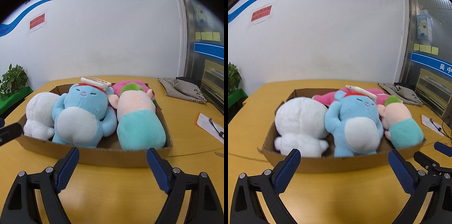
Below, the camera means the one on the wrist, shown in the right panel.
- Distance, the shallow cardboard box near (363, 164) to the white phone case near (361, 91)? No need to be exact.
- 7in
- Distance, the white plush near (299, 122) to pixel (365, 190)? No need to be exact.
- 9in
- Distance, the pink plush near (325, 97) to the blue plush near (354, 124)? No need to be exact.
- 9in
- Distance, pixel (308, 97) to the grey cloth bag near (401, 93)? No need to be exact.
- 24in
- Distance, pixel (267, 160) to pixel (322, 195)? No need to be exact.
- 7in
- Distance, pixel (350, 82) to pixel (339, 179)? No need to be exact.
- 32in
